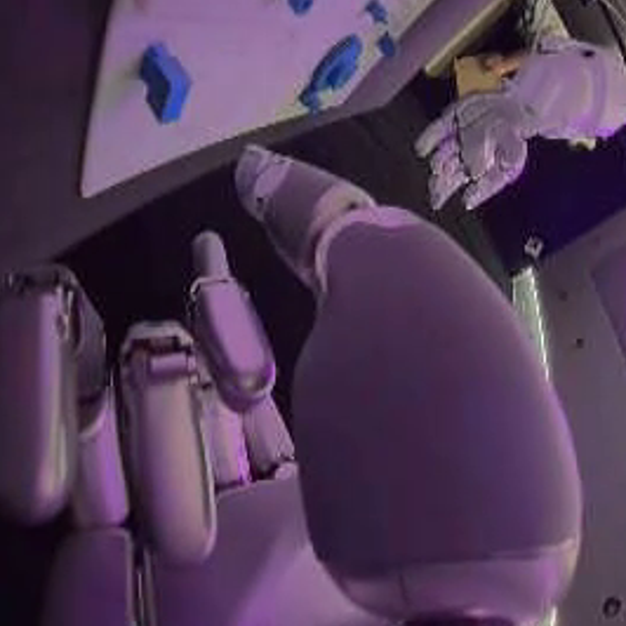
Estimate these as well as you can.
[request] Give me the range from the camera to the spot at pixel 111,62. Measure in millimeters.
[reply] 105
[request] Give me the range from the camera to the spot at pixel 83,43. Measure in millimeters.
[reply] 91
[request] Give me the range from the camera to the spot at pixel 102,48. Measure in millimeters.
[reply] 98
